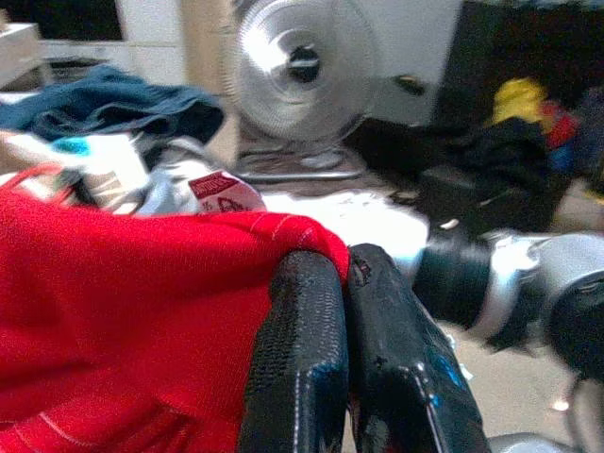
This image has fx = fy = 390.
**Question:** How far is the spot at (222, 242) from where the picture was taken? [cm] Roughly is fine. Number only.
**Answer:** 9

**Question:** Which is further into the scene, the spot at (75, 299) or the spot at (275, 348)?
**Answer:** spot at (75, 299)

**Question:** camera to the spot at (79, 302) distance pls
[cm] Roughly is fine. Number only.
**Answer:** 11

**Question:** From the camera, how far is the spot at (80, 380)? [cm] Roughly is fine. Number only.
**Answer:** 13

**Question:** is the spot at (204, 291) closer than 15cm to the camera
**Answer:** Yes

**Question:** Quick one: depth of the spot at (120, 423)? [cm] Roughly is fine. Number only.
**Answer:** 12

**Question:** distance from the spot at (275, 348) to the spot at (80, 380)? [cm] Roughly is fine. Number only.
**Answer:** 11

